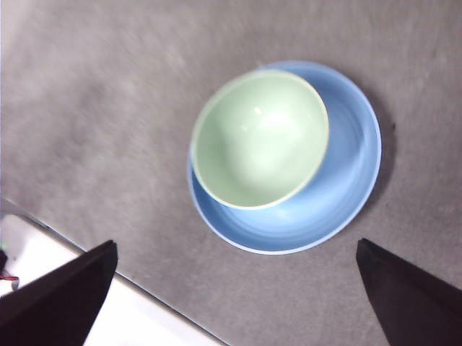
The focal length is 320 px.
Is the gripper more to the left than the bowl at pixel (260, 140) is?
Yes
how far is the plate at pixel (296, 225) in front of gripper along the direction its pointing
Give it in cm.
Around 17 cm forward.
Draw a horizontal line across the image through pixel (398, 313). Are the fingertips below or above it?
In the image, the fingertips are above pixel (398, 313).
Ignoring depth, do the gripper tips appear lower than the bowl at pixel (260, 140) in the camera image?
Yes.
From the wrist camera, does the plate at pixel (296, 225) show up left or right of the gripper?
Right, I think.
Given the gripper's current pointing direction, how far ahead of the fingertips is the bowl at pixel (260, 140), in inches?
I'd say 10 in.
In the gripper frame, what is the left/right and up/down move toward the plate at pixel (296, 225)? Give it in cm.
Shift 6 cm right and 9 cm down.
